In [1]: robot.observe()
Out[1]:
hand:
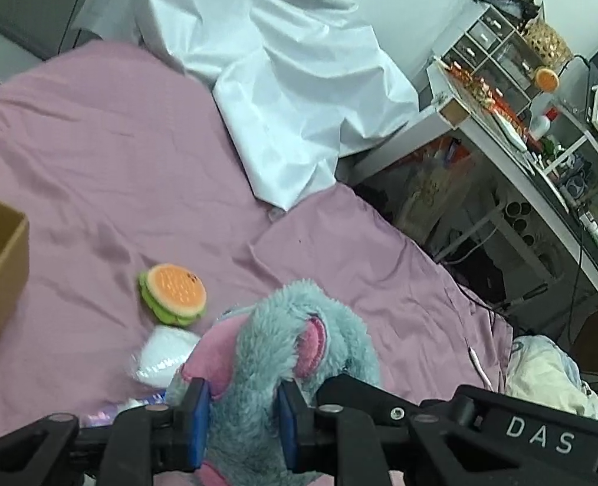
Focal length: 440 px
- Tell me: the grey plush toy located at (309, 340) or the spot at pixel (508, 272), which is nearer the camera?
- the grey plush toy located at (309, 340)
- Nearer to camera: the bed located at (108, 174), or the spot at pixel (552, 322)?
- the bed located at (108, 174)
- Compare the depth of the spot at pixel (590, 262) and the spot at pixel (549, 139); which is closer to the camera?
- the spot at pixel (590, 262)
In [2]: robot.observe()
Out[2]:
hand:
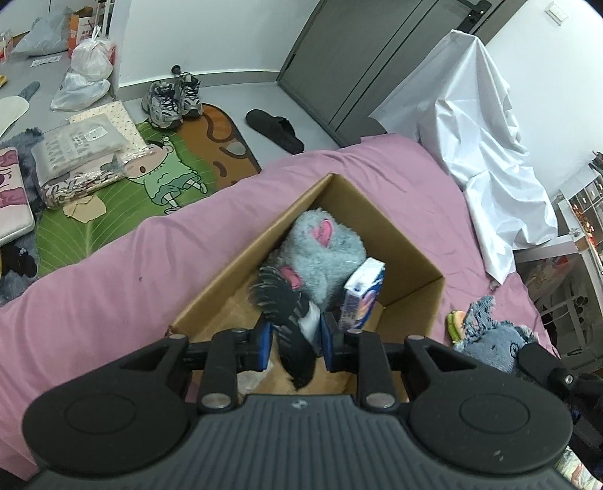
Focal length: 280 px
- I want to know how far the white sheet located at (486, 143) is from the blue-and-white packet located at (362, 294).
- 74.8 centimeters
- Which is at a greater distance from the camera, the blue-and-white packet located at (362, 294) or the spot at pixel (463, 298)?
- the spot at pixel (463, 298)
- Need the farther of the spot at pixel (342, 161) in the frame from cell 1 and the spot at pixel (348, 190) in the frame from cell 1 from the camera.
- the spot at pixel (342, 161) in the frame from cell 1
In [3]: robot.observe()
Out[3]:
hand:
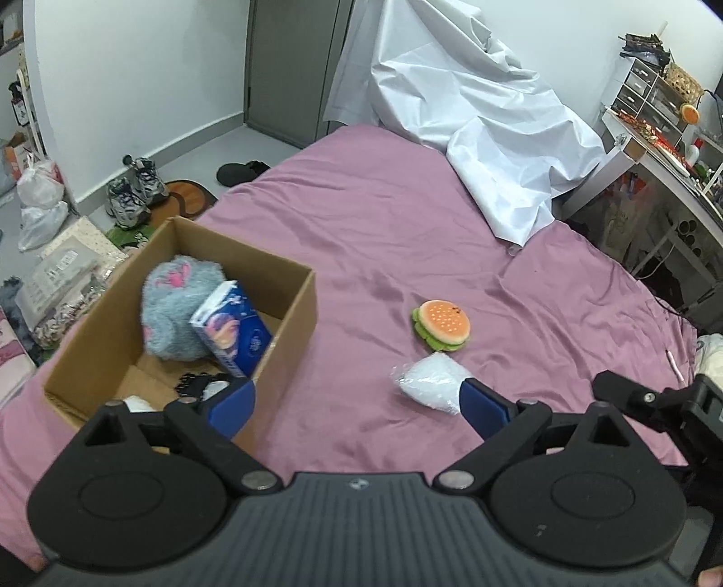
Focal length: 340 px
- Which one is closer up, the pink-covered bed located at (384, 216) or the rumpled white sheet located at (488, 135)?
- the pink-covered bed
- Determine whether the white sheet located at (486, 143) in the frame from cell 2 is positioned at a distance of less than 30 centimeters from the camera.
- no
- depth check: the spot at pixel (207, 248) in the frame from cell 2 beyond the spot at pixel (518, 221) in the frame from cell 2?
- no
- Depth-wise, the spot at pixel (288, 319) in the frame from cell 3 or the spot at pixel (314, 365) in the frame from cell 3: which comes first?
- the spot at pixel (288, 319) in the frame from cell 3
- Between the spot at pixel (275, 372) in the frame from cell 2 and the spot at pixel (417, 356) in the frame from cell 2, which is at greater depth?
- the spot at pixel (275, 372) in the frame from cell 2
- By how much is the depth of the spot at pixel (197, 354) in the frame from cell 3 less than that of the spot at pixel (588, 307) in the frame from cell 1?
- 92.9 centimeters
